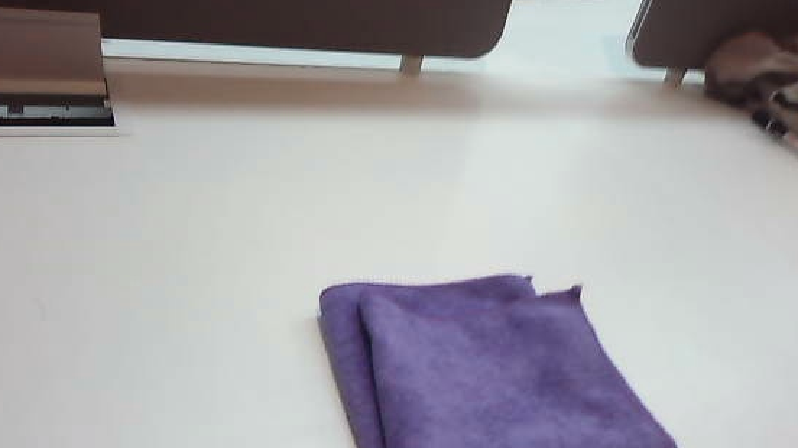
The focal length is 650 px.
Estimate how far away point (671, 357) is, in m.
0.427
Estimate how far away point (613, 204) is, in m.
0.585
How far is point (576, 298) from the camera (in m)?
0.405
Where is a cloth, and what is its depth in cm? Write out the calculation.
Pixel: (498, 399)
Edges: (347, 417), (620, 371)
Size in the image = √((620 - 347)² + (417 - 371)²) = 277 px
Real size ≈ 15.6 cm
Distance = focal length × real size / size in the image = 650 × 15.6 / 277 = 36.6 cm
